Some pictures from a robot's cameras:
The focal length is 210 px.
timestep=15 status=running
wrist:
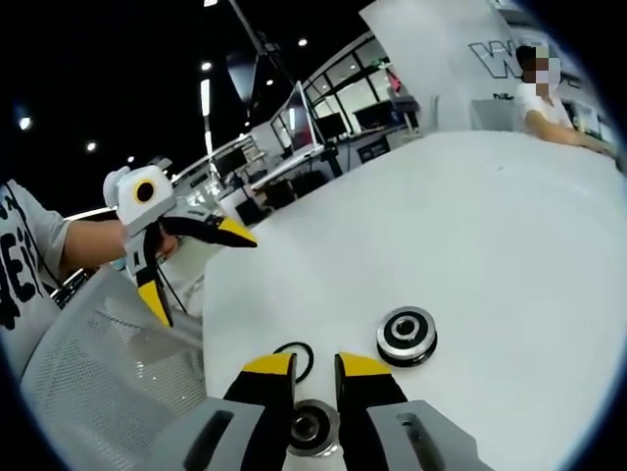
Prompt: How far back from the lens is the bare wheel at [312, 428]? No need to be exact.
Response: 9 cm

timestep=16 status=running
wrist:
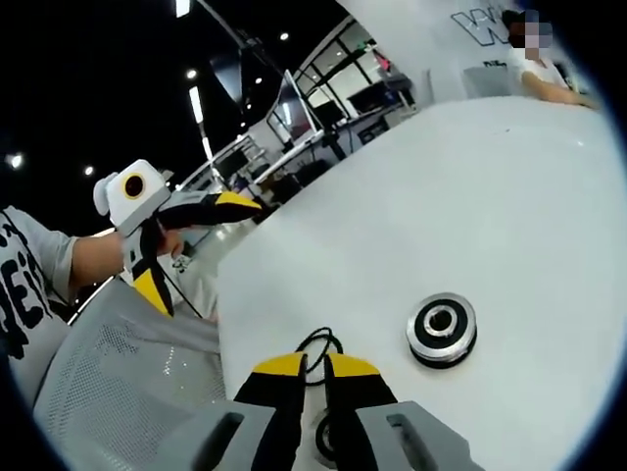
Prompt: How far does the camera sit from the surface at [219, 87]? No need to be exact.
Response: 212 cm

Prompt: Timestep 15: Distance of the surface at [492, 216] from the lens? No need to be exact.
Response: 19 cm

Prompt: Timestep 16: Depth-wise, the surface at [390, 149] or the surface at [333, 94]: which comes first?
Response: the surface at [390, 149]

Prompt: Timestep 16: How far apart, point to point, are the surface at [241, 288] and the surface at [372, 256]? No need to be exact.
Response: 21 cm

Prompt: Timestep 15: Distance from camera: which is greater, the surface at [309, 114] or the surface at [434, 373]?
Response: the surface at [309, 114]

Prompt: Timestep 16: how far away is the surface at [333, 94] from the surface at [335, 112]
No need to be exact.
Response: 123 cm

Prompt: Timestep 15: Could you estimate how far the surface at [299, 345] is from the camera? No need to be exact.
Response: 17 cm

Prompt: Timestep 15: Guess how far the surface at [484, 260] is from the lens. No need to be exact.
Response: 15 cm

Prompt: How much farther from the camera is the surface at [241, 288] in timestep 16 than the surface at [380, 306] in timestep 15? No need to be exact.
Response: 13 cm

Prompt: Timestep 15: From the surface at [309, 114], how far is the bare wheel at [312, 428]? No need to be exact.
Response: 67 cm

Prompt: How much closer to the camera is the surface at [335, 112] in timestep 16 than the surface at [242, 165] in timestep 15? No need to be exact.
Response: 70 cm

